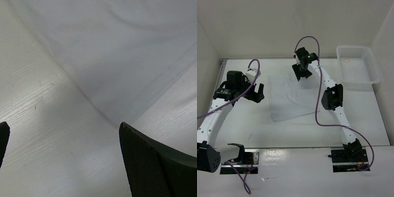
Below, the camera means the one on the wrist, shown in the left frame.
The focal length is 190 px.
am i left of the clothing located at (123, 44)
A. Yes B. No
A. Yes
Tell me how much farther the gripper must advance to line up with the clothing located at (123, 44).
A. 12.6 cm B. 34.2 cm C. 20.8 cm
C. 20.8 cm
